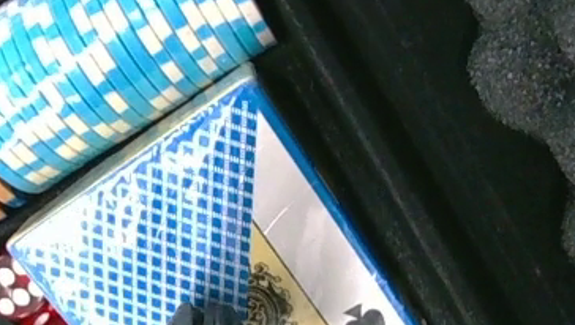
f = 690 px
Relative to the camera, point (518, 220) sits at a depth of 140 millimetres.
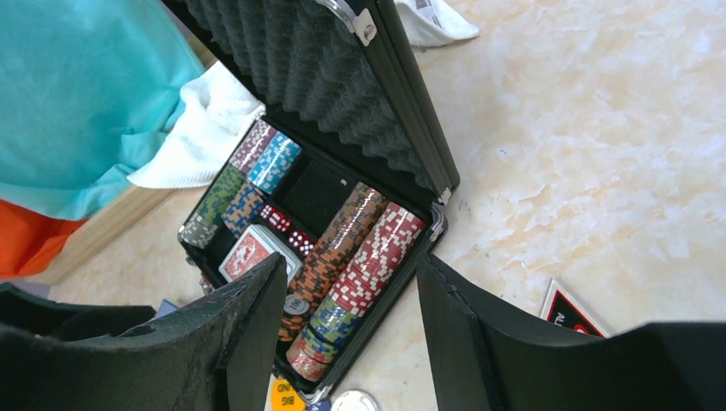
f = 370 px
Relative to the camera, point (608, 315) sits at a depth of 271 millimetres.
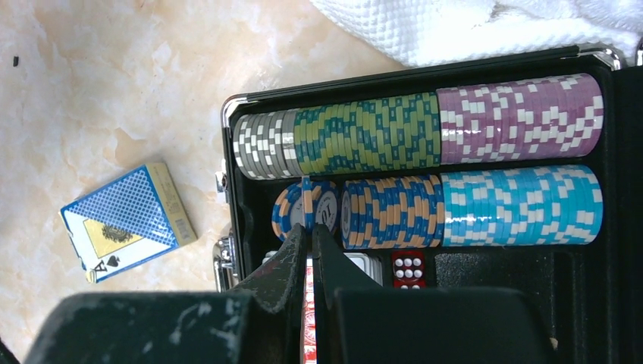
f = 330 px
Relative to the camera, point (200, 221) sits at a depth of 248 millimetres.
